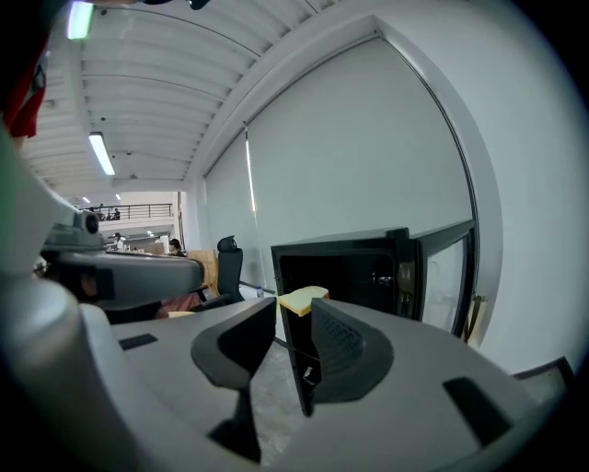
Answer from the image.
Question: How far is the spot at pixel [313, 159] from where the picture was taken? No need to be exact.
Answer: 39 inches

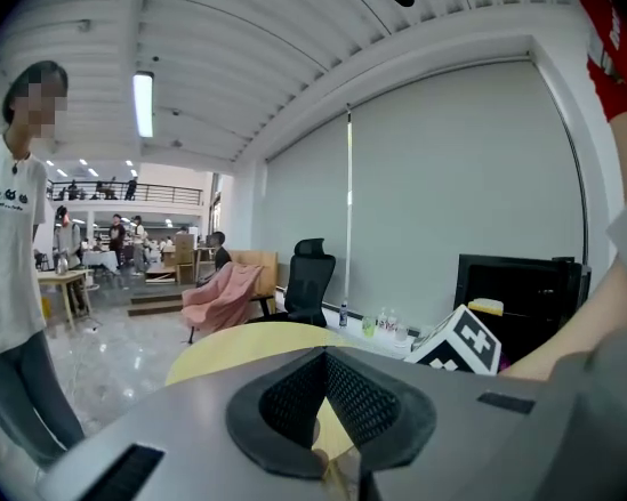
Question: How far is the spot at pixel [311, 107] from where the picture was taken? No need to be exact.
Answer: 66 inches

